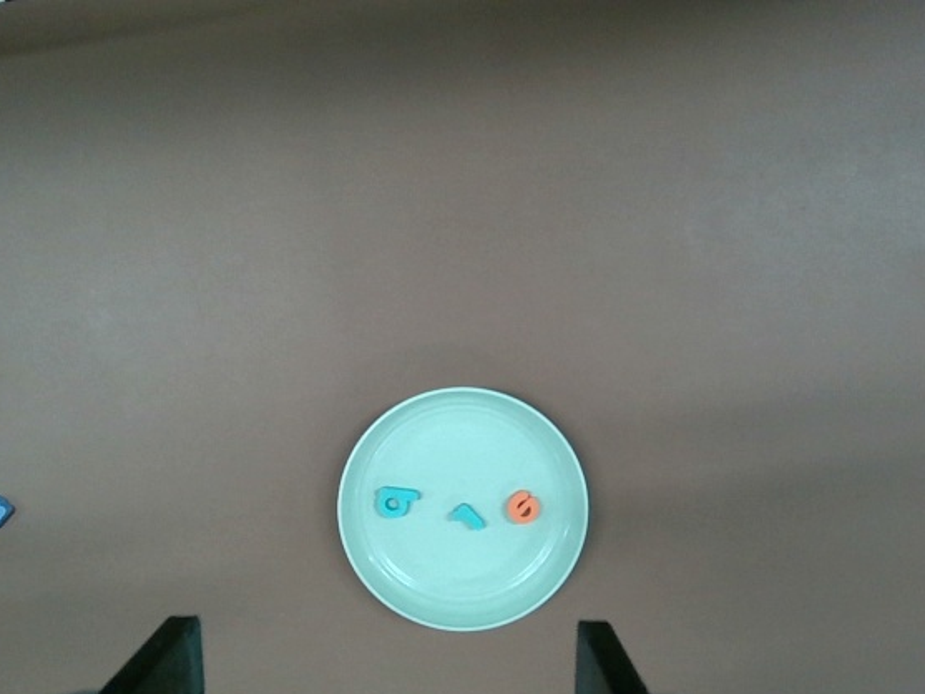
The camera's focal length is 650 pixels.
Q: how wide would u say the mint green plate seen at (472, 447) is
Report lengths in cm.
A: 19.9 centimeters
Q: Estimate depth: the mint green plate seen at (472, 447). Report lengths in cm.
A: 52.8 centimeters
